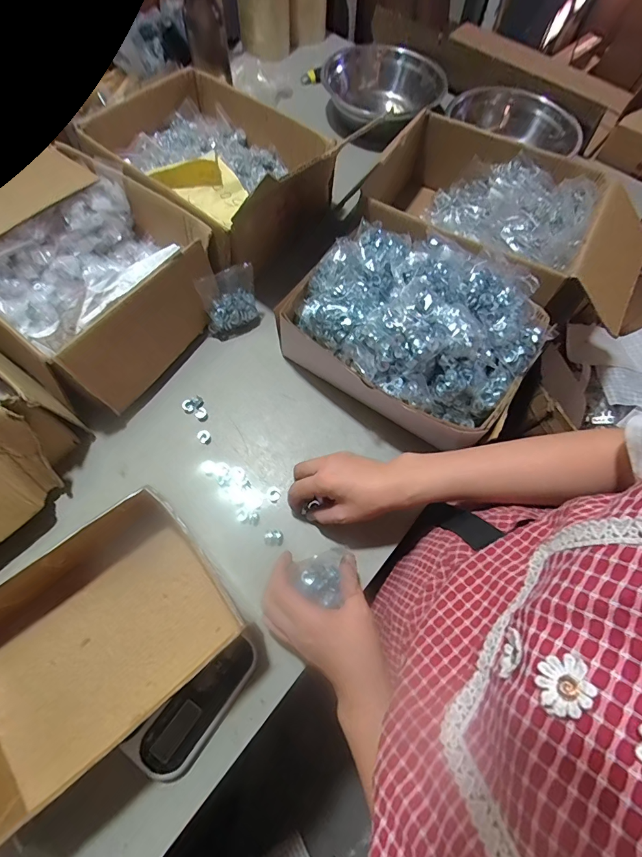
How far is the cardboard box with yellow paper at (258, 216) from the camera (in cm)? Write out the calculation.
Edges: (141, 87), (303, 236)
Physical size ≈ 36.6 cm
Size in pixels = √((303 − 141)² + (236 − 87)²) = 220 px
Focal length ≈ 380 px
Distance = focal length × physical size / size in pixels = 380 × 36.6 / 220 = 63.2 cm
